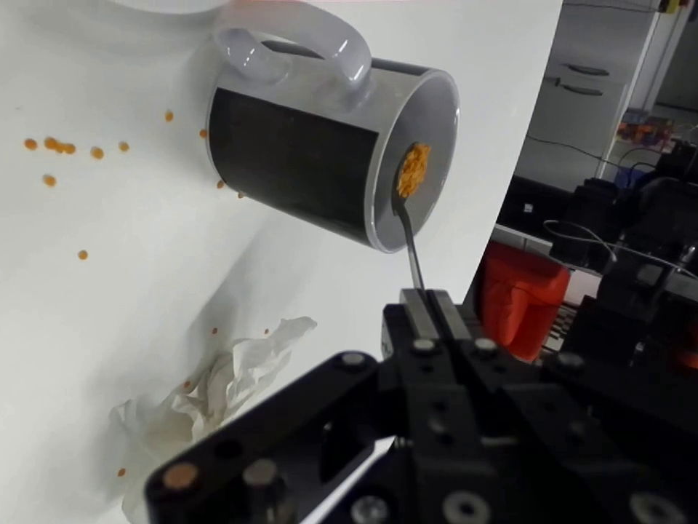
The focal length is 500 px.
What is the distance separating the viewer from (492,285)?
3.862m

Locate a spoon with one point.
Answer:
(411, 256)

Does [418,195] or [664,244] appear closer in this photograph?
[418,195]

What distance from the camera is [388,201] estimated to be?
237mm

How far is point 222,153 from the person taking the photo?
0.250m

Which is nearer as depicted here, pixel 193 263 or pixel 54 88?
pixel 54 88

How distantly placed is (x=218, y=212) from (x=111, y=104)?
88mm

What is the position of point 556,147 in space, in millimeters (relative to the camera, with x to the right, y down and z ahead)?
(944, -523, 2316)

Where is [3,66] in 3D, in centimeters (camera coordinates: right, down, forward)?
(-11.6, -6.5, 16.2)

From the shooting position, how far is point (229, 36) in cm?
21.0

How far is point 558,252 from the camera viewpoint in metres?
1.874

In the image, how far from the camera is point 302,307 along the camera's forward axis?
39.9 cm

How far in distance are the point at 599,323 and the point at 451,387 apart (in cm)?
275.2

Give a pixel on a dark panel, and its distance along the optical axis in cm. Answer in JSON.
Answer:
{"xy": [294, 160], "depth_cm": 22.4}

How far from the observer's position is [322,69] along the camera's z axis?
21.5 cm

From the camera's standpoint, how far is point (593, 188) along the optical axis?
1.872 metres

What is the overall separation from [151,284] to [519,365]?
0.637 feet

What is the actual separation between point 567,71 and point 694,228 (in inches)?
39.79

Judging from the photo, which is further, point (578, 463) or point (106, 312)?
point (106, 312)
